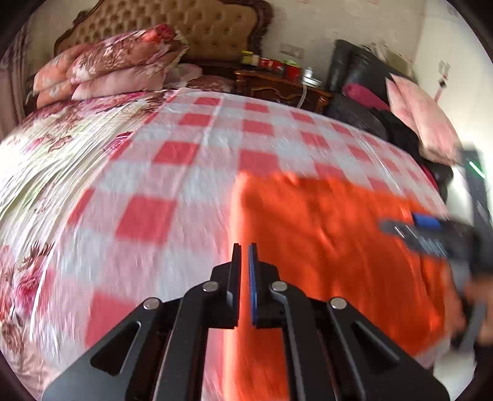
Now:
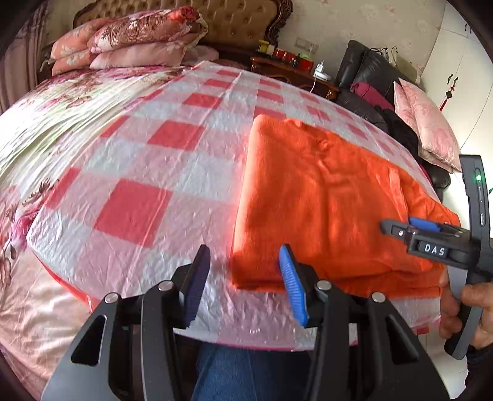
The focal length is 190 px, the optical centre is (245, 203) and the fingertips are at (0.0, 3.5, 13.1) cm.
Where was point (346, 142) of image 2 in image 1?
[351, 185]
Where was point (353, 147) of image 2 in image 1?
[359, 191]
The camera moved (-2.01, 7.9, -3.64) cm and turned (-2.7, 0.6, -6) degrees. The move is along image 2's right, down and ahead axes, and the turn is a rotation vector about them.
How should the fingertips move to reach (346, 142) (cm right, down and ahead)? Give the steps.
Same point in image 1: (351, 185)
Lens distortion: too large to triangulate
Depth by eye ≈ 26.1 cm
Right of the camera ≈ 16.1 cm
Down from the camera ≈ -9.7 cm
Offset = (right, down, depth) − fingertips = (16.1, -9.7, 26.1) − (0.0, 3.5, 13.1) = (16.1, -13.2, 13.0) cm
Between the fingers? no
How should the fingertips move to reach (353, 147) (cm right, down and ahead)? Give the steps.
Same point in image 1: (359, 191)
Lens distortion: too large to triangulate
Depth by eye ≈ 25.7 cm
Right of the camera ≈ 17.1 cm
Down from the camera ≈ -8.8 cm
Offset = (right, down, depth) − fingertips = (17.1, -8.8, 25.7) − (0.0, 3.5, 13.1) = (17.1, -12.3, 12.6) cm
Between the fingers? no
